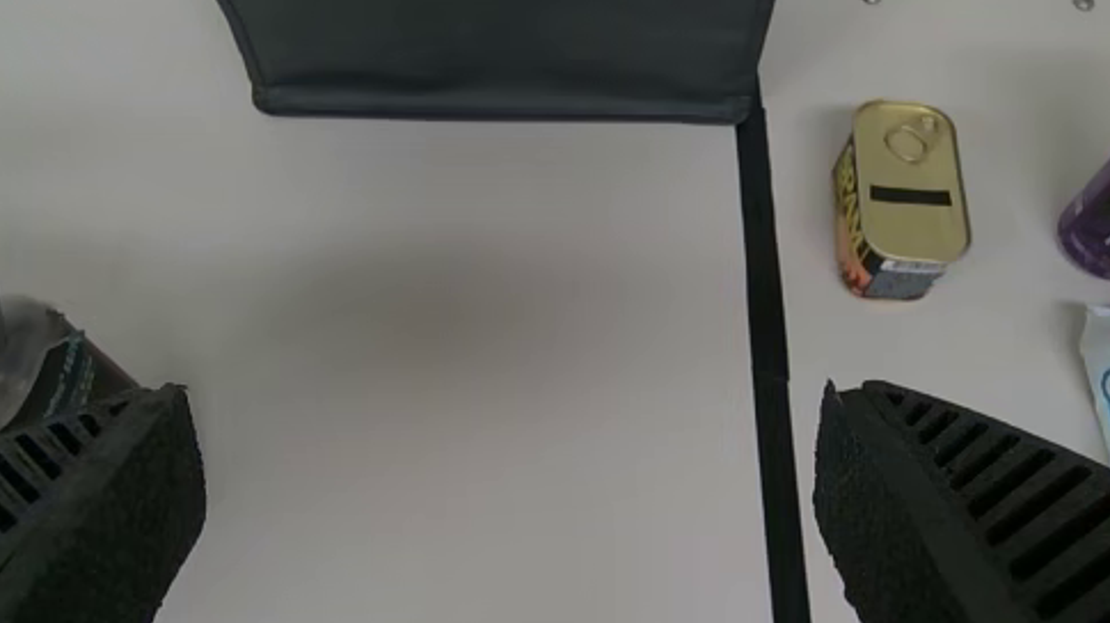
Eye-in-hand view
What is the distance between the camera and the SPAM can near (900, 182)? 469mm.
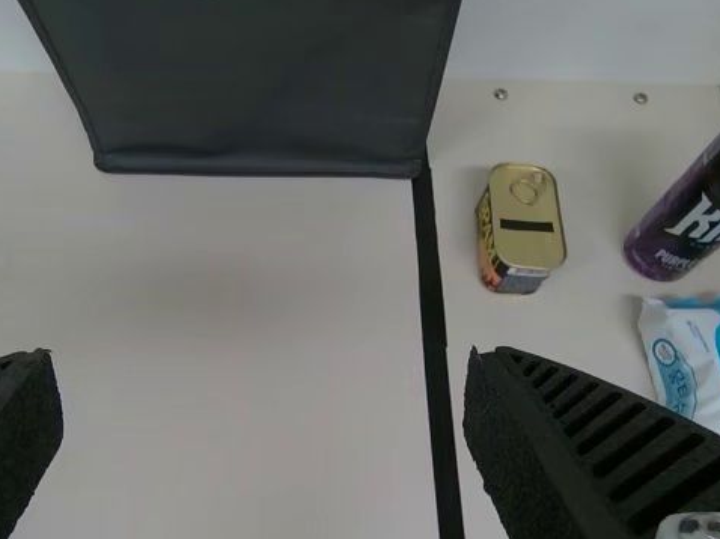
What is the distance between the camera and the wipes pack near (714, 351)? 417mm.
